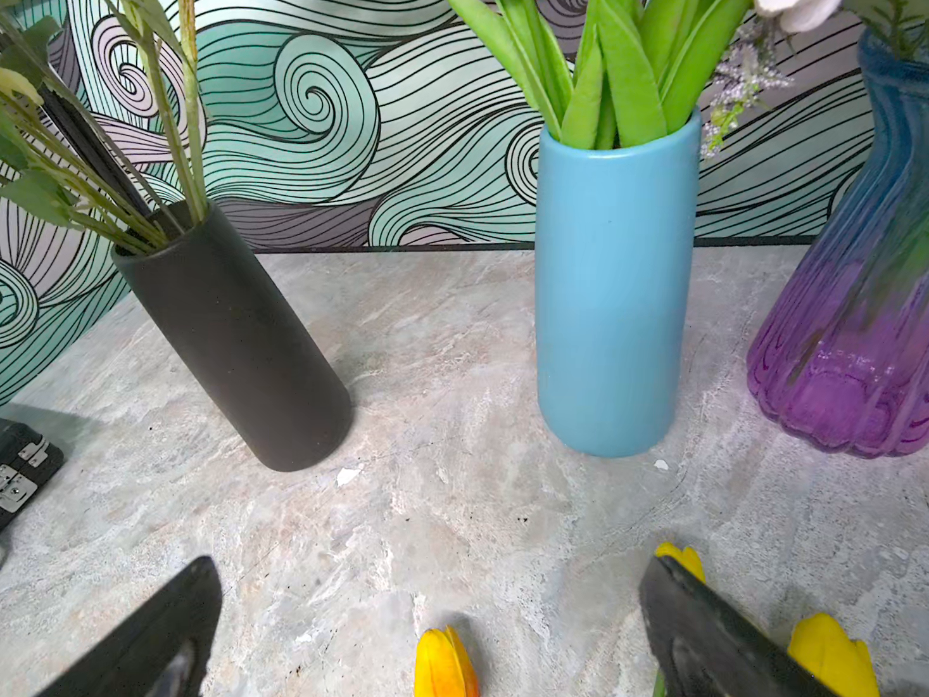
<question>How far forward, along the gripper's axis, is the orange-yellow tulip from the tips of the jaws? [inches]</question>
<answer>Only counting the approach direction, the orange-yellow tulip is forward of the fingertip plane by 2.7 inches.</answer>
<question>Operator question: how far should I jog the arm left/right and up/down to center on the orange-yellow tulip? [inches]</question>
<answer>Getting the TCP in line with the orange-yellow tulip takes 0.4 inches to the right and 6.7 inches down.</answer>
